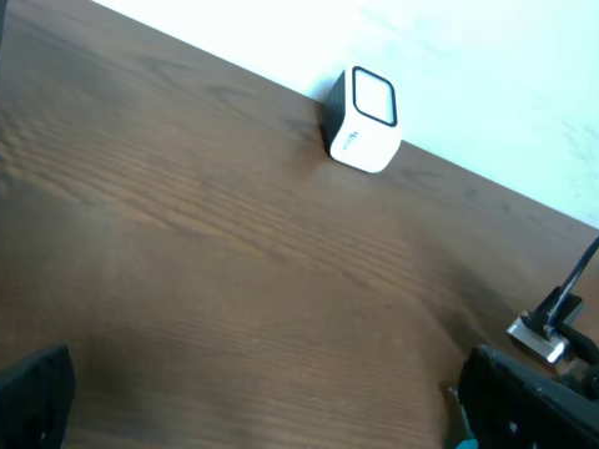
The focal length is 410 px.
Depth to the surface at (181, 124), please.
Answer:
412 mm
Depth to the surface at (212, 60), please.
Answer:
537 mm
Depth to the surface at (185, 242), please.
Answer:
316 mm
Depth to the surface at (391, 399), please.
Answer:
322 mm
Depth to the surface at (483, 116), please.
Answer:
662 mm
